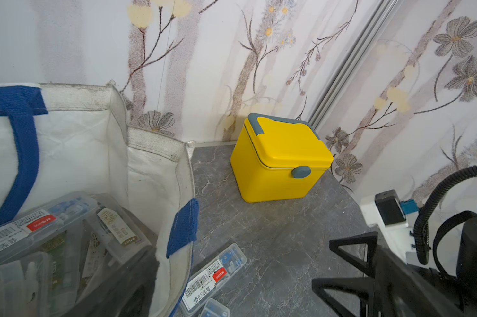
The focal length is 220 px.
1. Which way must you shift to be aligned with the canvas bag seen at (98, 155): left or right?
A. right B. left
B. left
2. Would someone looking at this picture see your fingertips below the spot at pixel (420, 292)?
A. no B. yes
A. no
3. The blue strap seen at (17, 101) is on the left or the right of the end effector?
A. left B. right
A. left
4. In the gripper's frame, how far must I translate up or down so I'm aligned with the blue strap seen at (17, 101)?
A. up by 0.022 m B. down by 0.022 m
A. up by 0.022 m
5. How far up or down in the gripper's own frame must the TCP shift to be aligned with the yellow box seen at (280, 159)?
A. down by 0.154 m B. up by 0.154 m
A. down by 0.154 m
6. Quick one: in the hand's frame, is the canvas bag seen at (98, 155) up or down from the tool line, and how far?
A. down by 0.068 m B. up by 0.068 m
A. down by 0.068 m
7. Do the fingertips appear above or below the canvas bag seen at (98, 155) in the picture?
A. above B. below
B. below
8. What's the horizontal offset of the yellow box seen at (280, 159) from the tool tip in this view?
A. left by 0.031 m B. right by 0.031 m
B. right by 0.031 m
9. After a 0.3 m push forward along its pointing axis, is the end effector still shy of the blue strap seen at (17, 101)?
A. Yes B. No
B. No
